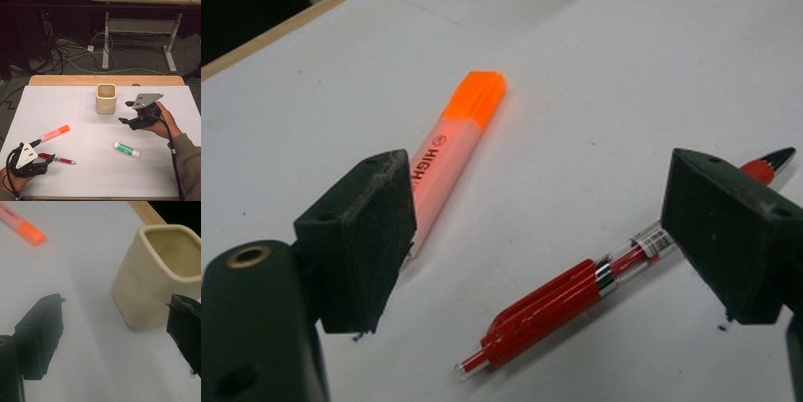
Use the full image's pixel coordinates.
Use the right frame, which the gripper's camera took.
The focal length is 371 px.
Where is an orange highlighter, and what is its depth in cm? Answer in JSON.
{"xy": [453, 147], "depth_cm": 18.0}
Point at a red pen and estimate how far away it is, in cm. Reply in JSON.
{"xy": [569, 300], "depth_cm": 12.6}
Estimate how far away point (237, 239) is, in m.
0.192
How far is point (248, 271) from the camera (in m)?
0.065
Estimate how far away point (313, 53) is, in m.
0.302
